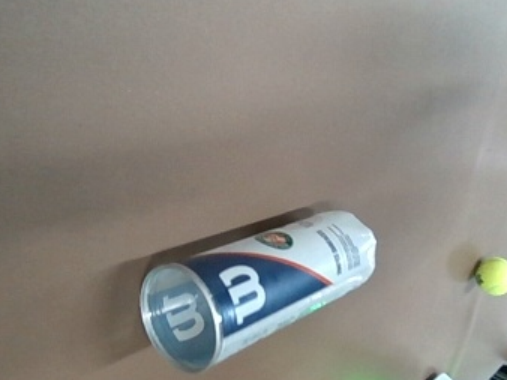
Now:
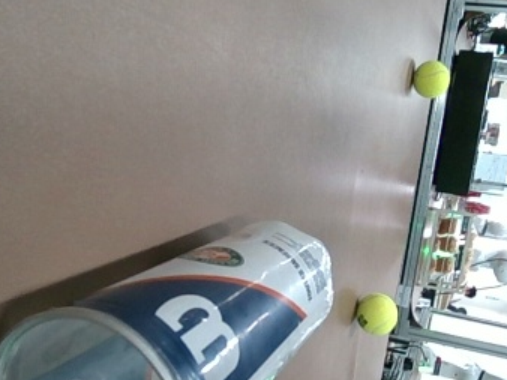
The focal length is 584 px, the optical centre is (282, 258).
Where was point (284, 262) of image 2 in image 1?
[324, 248]
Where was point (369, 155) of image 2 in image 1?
[500, 136]
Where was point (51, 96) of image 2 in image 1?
[184, 155]
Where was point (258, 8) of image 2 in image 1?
[349, 61]
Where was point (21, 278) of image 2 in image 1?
[162, 243]
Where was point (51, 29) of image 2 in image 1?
[186, 122]
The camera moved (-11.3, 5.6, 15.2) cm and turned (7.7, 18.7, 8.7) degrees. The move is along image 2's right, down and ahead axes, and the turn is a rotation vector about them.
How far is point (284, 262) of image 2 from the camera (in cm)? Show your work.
Match in image 1: (324, 248)
Lens distortion: small
With the camera's turn undone = (324, 248) rotated by (-7.7, -18.7, -8.7) degrees = (134, 337)
Shift in x = 134 - 284 = -150 px
Pixels from centre = 134 - 282 = -148 px
Depth = (focal length * move right - pixels from centre * move ahead) / shift = (584 * (-11.3) - (-148) * 15.2) / (-150) = (-6599.2 - (-2249.6)) / (-150) = -4349.6 / (-150) = 29.0 cm
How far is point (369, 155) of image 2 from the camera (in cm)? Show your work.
Match in image 1: (500, 136)
Lens distortion: small
With the camera's turn undone = (500, 136) rotated by (-7.7, -18.7, -8.7) degrees = (285, 206)
Shift in x = 285 - 369 = -84 px
Pixels from centre = 285 - 282 = 3 px
Depth = (focal length * move right - pixels from centre * move ahead) / shift = (584 * (-11.3) - 3 * 15.2) / (-84) = (-6599.2 - 45.6) / (-84) = -6644.8 / (-84) = 79.1 cm
